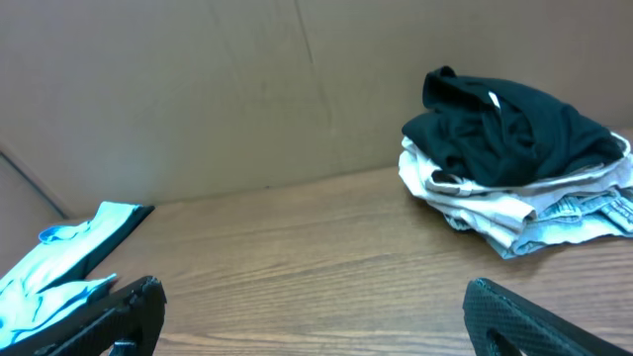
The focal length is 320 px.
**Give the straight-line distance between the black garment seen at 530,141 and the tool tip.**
0.384 meters, roughly.

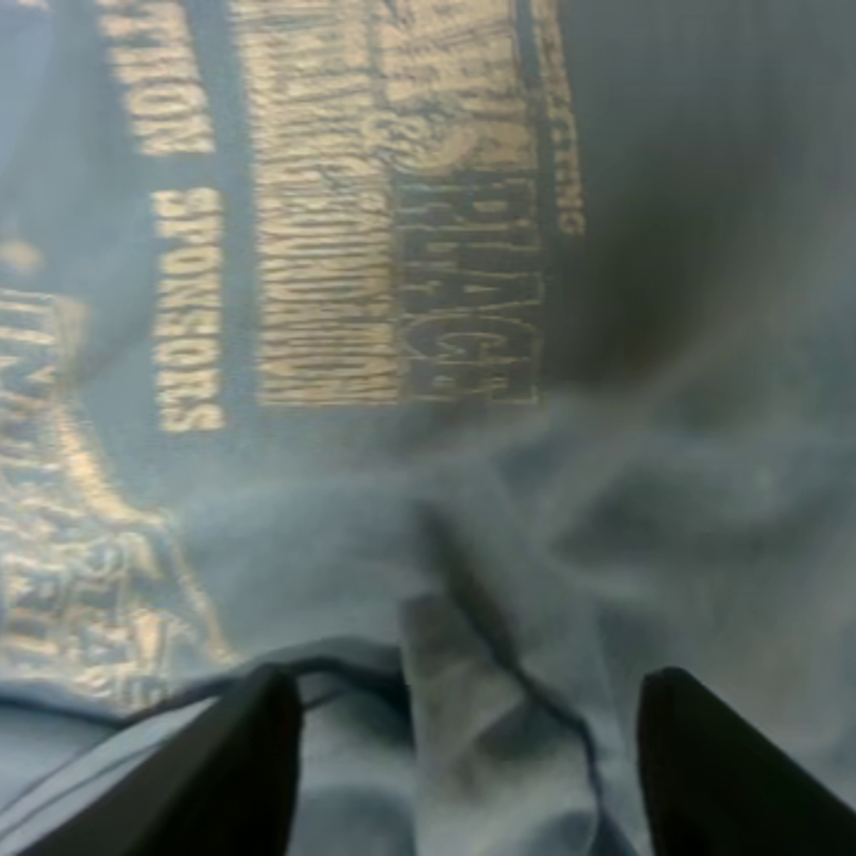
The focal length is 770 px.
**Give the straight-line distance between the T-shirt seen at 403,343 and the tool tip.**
0.071 meters, roughly.

